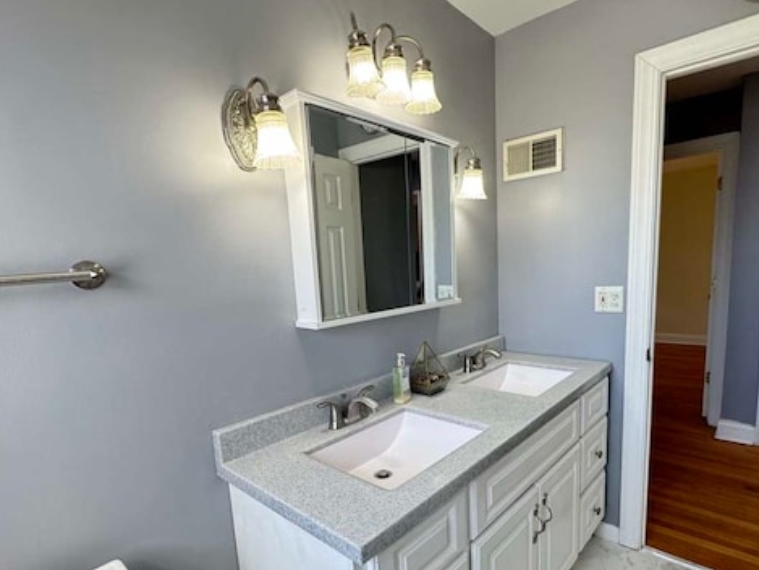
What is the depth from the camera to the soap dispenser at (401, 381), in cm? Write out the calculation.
Edge pixels: (400, 352), (402, 404)
Actual span parallel to the image plane ≈ 18.3 cm
Apparent span = √((402 - 400)² + (404 - 352)²) = 52 px
Focal length ≈ 430 px
Depth = focal length · actual span / apparent span = 430 · 18.3 / 52 = 151.3 cm
